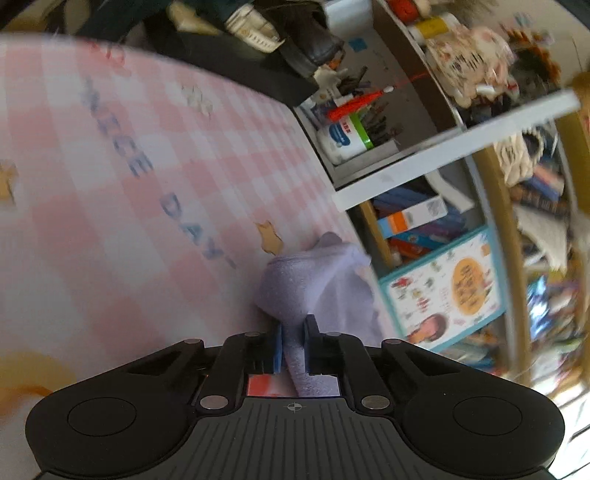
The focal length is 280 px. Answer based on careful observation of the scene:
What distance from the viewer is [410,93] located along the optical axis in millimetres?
636

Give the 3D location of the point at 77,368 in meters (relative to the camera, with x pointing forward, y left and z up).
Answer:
(0.068, 0.077, -0.040)

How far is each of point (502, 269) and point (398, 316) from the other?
0.323 m

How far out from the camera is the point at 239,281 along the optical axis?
0.170 m

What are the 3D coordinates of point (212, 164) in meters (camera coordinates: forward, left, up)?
(0.189, 0.061, 0.066)

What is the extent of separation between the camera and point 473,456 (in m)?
0.036

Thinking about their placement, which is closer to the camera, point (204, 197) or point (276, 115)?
point (204, 197)

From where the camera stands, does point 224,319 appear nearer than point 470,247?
Yes

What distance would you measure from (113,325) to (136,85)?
0.503 feet

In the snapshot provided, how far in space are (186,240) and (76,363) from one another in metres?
0.089

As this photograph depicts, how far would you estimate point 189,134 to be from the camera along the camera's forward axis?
0.174 metres

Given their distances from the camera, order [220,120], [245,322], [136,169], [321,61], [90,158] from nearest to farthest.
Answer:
[90,158]
[136,169]
[245,322]
[220,120]
[321,61]

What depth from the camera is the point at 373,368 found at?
0.245 ft

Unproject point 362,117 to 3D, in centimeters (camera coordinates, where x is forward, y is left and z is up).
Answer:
(58.7, -15.9, 32.4)

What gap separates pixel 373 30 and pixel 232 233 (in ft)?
2.655

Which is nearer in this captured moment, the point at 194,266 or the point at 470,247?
the point at 194,266

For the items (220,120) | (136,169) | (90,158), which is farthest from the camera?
(220,120)

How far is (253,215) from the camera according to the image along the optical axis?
21.4cm

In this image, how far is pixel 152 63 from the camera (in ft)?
0.511

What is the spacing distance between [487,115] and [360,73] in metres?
0.315

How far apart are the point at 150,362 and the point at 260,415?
4.2cm

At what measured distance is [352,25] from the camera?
53.8 cm

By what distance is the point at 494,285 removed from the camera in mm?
515
